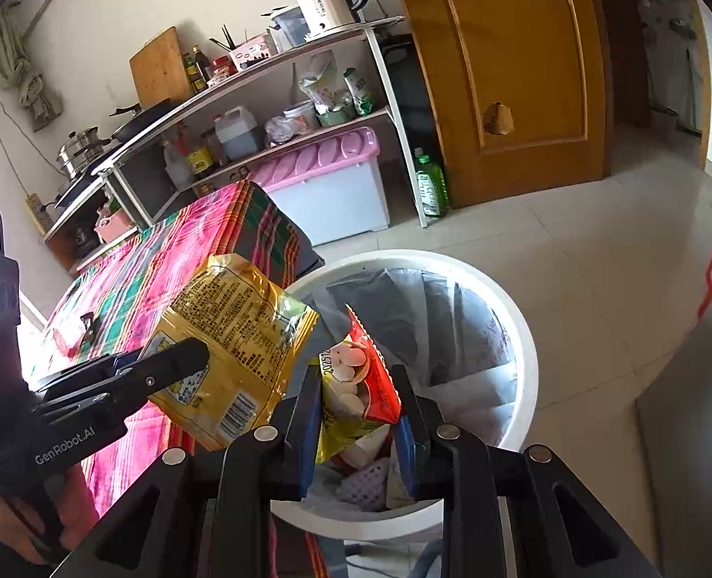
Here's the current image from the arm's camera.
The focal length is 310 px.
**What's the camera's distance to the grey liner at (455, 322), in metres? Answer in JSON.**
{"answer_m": 0.279}

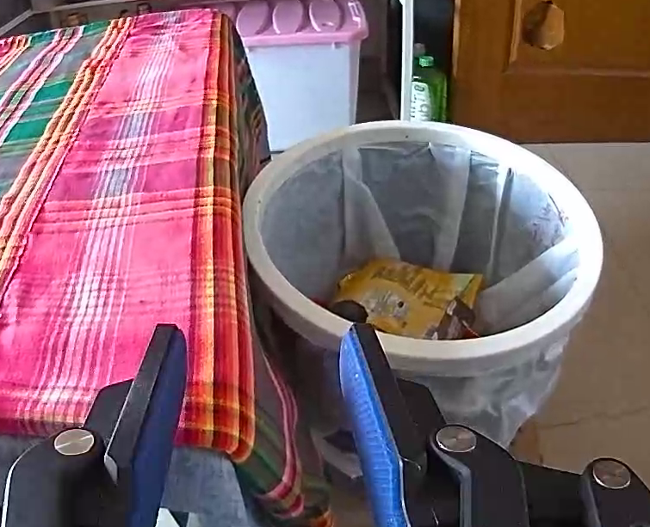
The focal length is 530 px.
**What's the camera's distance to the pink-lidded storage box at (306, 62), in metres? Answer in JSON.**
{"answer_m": 1.098}

